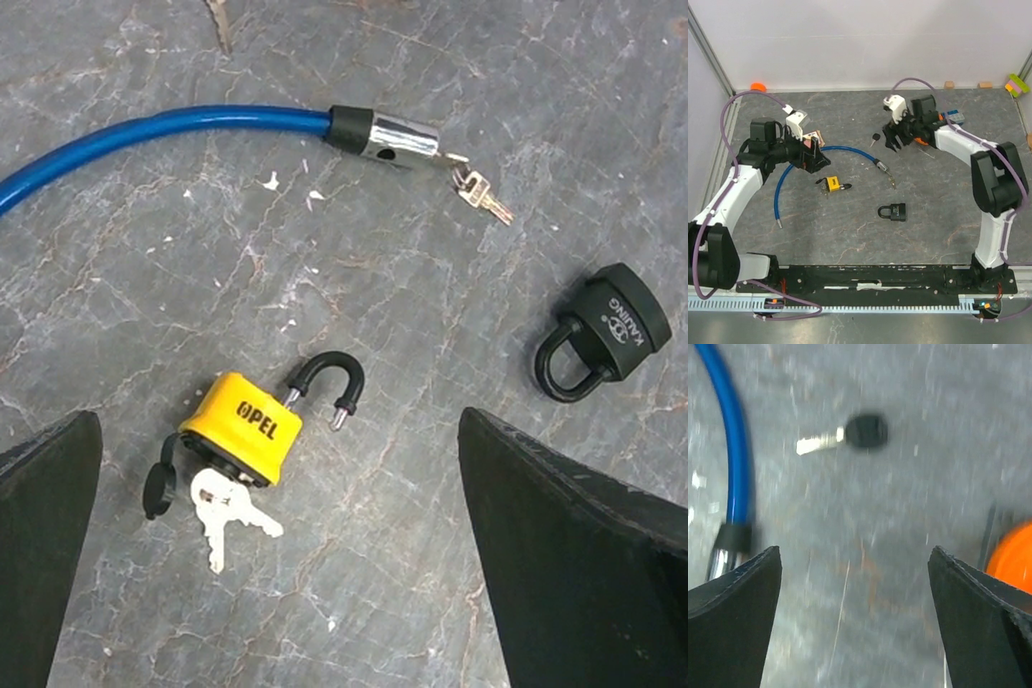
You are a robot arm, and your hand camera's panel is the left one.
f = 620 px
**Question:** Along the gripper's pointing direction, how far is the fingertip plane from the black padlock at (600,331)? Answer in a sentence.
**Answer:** The along-axis distance from the fingertips to the black padlock at (600,331) works out to 5.9 inches.

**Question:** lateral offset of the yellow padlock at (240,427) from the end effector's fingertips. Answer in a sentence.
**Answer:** The left/right gap between the gripper fingers and the yellow padlock at (240,427) measures 0.7 inches to the left.

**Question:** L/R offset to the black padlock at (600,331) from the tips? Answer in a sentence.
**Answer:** Lining my fingers up with the black padlock at (600,331) takes a sideways move of 7.2 inches to the right.

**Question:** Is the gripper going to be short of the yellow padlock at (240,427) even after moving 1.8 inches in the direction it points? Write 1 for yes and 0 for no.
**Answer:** 1

